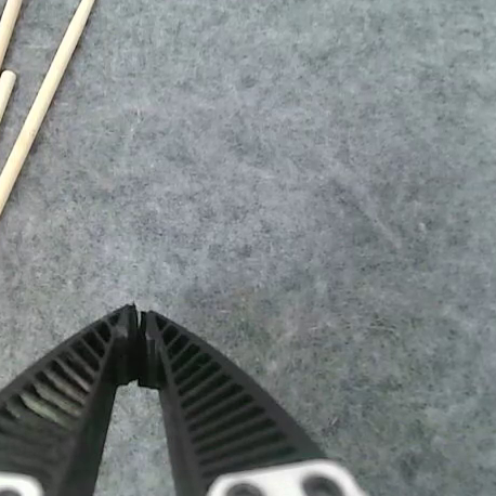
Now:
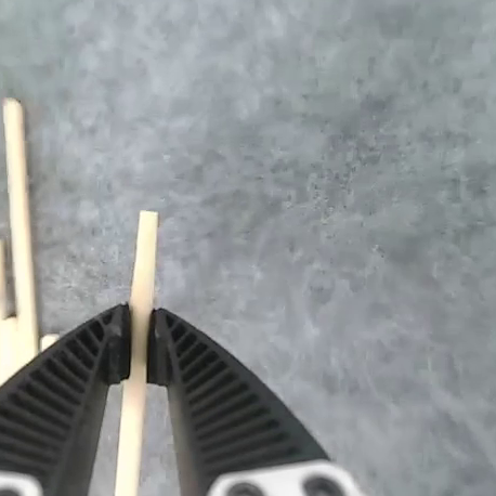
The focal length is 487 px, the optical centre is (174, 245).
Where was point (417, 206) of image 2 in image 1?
[331, 31]
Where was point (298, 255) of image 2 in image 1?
[235, 52]
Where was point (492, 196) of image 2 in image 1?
[387, 32]
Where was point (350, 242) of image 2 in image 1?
[277, 48]
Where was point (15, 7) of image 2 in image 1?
out of view
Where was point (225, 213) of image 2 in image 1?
[184, 16]
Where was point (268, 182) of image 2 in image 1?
[222, 1]
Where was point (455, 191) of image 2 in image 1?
[361, 25]
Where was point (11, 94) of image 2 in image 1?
out of view
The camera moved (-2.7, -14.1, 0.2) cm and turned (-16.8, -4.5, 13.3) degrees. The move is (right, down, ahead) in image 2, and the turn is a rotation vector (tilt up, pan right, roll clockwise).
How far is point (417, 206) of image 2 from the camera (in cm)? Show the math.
In image 1: (331, 31)
Lens distortion: small
With the camera's turn undone = (331, 31) rotated by (16.8, 4.5, -13.3) degrees = (328, -228)
Disparity in y = -228 - 206 = -434 px
Pixels from centre = -228 - 245 = -473 px
Depth = (focal length * move down - pixels from centre * move ahead) / disparity = (487 * (-14.1) - (-473) * 0.2) / (-434) = (-6866.7 - (-94.6)) / (-434) = -6772.1 / (-434) = 15.6 cm
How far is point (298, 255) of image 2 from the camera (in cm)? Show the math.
In image 1: (235, 52)
Lens distortion: small
With the camera's turn undone = (235, 52) rotated by (16.8, 4.5, -13.3) degrees = (215, -160)
Disparity in y = -160 - 255 = -415 px
Pixels from centre = -160 - 245 = -405 px
Depth = (focal length * move down - pixels from centre * move ahead) / disparity = (487 * (-14.1) - (-405) * 0.2) / (-415) = (-6866.7 - (-81)) / (-415) = -6785.7 / (-415) = 16.4 cm
